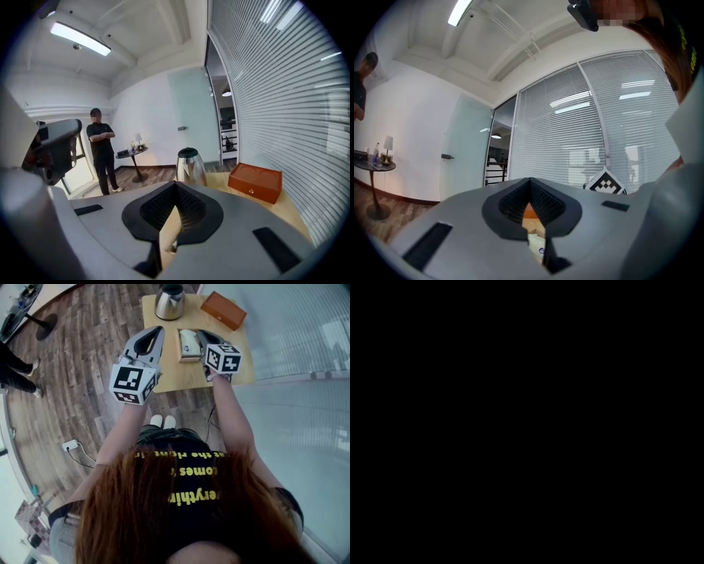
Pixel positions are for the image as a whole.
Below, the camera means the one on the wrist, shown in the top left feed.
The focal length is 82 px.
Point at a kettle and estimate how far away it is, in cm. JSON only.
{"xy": [188, 167], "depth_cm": 33.3}
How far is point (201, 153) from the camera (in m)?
1.865
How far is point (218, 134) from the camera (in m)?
1.678
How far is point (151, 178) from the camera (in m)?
1.882
